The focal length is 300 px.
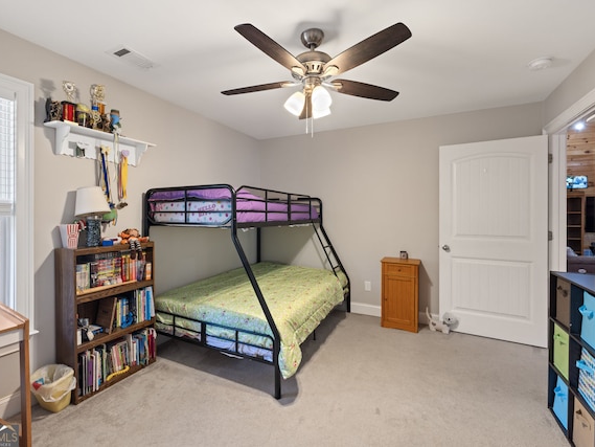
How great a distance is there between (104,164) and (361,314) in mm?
3129

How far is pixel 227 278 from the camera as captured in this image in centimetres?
326

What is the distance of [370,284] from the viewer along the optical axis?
3.74 meters

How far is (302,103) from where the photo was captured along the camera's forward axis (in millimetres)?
2130

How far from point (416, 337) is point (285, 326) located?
1.64 meters

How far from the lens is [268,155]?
4311 mm

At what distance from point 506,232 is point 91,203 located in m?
3.58

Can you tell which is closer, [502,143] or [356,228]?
[502,143]

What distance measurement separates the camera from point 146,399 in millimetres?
1992

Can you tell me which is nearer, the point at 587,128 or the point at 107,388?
the point at 107,388

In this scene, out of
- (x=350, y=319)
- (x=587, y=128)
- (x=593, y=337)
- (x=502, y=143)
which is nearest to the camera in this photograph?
(x=593, y=337)

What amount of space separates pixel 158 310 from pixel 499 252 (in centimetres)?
323

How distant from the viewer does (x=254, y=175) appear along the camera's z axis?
428cm

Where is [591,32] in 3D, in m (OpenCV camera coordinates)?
(1.75, -1.13, 1.87)

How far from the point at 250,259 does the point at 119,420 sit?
2.58 meters

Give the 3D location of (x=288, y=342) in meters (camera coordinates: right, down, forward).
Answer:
(-0.07, 0.81, 2.05)

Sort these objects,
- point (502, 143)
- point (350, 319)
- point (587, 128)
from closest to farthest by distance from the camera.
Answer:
point (502, 143)
point (350, 319)
point (587, 128)

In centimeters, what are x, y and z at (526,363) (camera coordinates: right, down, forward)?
(188, 116, 257)

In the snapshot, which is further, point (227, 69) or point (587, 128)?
point (587, 128)

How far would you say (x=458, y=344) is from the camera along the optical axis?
292 centimetres

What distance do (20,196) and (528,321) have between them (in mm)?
4200

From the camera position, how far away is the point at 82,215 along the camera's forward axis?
2079 mm

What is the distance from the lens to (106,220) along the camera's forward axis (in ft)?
7.27
